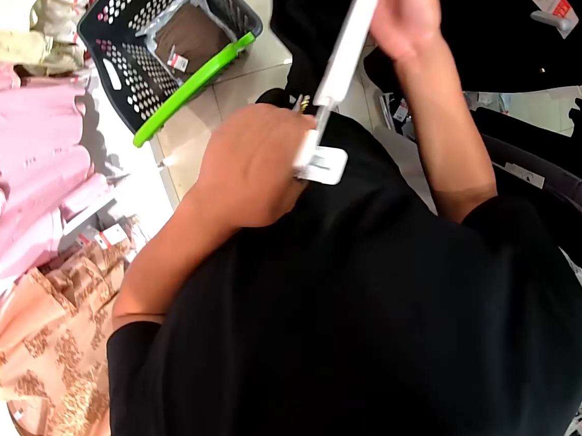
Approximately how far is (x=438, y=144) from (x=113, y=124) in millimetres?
1270

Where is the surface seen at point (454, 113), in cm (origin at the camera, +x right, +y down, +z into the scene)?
(17.5, -10.6, 28.9)

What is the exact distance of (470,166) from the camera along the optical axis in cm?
30.6

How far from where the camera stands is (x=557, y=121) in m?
1.26

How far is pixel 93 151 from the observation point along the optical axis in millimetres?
1131

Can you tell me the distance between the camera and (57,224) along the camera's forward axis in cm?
58.2

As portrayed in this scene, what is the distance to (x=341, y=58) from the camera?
0.595 ft

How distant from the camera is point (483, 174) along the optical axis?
30.9cm

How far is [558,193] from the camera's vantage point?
41.1 cm

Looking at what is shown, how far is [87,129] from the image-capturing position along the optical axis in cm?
109.5

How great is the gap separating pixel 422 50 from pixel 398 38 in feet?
0.09

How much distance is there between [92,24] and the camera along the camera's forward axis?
65.5 cm

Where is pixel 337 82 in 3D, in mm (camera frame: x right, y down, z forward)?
(29, -84, 183)

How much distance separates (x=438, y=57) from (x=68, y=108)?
3.055 ft

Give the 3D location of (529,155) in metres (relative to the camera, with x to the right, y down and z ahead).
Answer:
(0.478, -0.108, 0.489)

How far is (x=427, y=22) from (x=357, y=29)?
0.12 m
